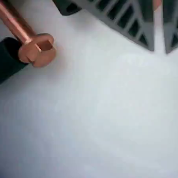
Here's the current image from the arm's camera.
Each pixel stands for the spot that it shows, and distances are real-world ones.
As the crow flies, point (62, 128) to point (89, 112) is 3.4 centimetres.
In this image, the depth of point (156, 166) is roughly 20.0 centimetres.
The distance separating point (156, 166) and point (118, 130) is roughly 5.9 centimetres.
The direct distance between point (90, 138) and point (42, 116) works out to 5.6 centimetres.
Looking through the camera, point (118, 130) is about 20.1 centimetres away.
